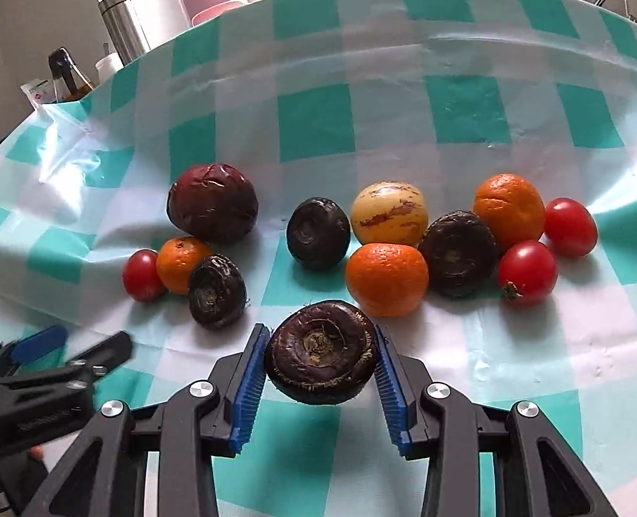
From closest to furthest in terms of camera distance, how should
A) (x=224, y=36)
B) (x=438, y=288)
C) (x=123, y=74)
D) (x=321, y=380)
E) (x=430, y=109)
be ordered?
(x=321, y=380), (x=438, y=288), (x=430, y=109), (x=224, y=36), (x=123, y=74)

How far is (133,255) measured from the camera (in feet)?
0.644

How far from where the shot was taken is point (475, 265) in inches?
5.36

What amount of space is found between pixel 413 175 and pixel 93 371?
0.220m

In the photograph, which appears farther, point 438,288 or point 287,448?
point 438,288

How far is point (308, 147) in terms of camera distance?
20.7cm

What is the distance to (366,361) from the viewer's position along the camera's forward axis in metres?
0.100

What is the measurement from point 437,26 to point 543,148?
0.124 metres

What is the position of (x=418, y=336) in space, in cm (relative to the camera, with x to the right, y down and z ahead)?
(4.9, 3.8, 13.9)

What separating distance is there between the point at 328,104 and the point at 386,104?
1.65 inches

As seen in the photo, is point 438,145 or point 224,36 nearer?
point 438,145

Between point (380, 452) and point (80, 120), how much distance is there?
453 millimetres

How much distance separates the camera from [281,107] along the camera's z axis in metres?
0.210

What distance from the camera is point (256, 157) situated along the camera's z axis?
21.8 centimetres

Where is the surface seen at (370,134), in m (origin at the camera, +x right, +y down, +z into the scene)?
(0.036, -0.085, 0.194)

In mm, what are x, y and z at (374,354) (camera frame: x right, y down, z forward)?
(20, 34, 102)

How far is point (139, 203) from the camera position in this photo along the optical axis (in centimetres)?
23.2

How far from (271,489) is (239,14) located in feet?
1.144

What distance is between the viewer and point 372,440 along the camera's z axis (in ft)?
0.363

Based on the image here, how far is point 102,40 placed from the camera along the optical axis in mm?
367

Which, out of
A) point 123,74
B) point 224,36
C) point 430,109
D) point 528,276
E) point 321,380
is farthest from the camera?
point 123,74

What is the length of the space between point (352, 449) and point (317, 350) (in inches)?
2.01

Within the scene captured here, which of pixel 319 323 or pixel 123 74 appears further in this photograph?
pixel 123 74
